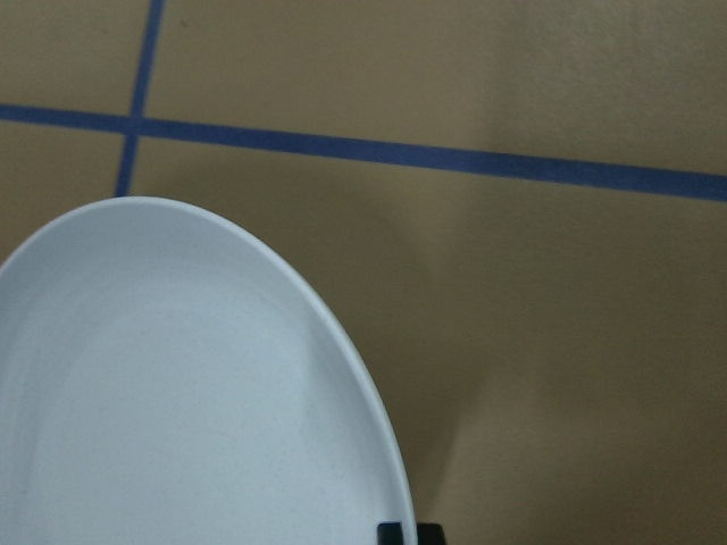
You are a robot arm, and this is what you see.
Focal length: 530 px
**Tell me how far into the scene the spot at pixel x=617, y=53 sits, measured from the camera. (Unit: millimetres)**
209 millimetres

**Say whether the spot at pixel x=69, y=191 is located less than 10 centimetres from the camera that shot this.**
nope

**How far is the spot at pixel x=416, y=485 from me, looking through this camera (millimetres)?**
216 millimetres

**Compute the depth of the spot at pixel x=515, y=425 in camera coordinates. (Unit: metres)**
0.209 metres

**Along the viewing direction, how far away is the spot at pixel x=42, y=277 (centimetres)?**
21.5 centimetres

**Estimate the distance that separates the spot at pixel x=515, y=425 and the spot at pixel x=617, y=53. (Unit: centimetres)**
15.4 centimetres

